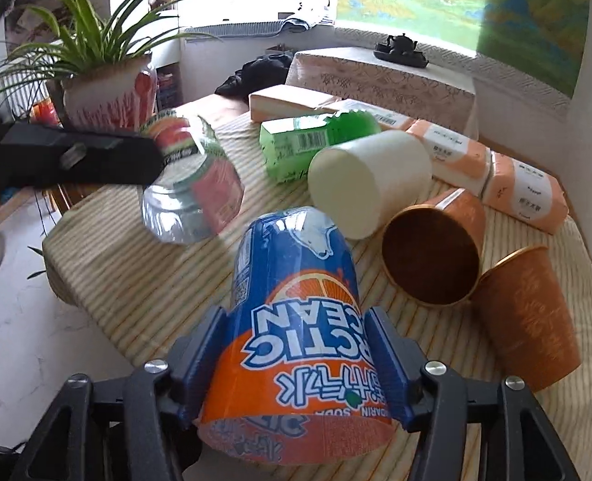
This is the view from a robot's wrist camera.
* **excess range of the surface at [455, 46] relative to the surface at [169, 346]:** 947 millimetres
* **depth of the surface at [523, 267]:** 133 millimetres
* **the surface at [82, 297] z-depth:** 177 millimetres
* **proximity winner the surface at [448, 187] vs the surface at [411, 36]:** the surface at [448, 187]
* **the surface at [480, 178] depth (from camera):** 275 millimetres
